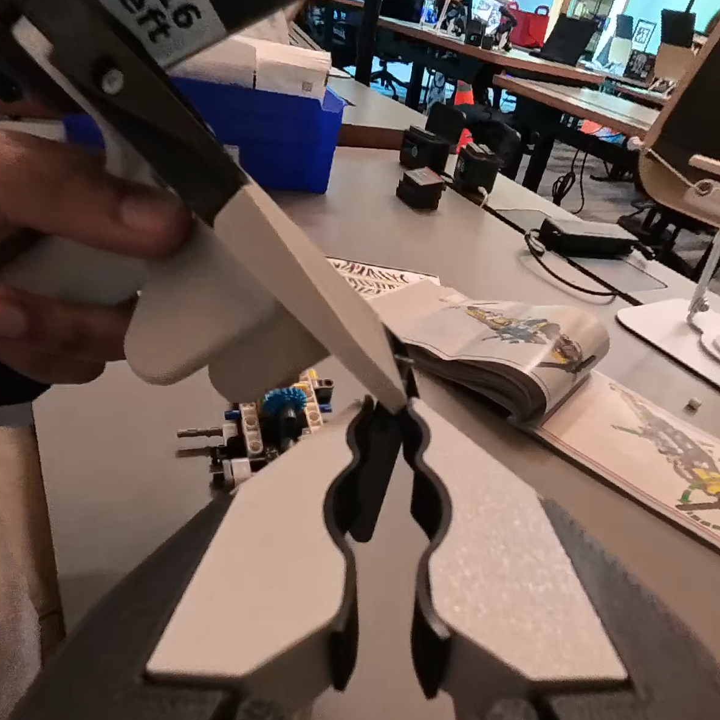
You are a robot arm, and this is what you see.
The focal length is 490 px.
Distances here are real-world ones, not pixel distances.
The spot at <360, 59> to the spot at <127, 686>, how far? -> Just about 192.8 centimetres.
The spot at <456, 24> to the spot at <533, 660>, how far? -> Just about 349.6 centimetres.
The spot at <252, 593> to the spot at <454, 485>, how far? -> Just about 4.3 centimetres.
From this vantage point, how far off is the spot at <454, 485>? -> Looks like 9.3 centimetres.
